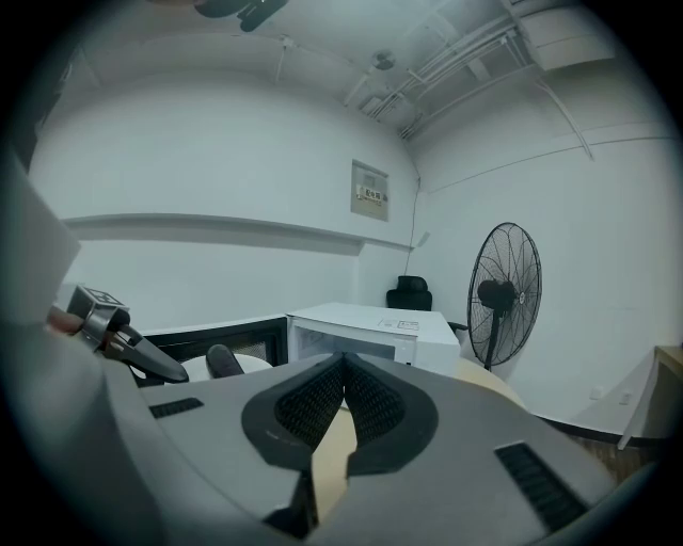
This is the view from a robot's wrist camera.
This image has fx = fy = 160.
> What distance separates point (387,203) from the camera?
1563 millimeters
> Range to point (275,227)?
1152 millimeters
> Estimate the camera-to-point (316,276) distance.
1325 millimeters
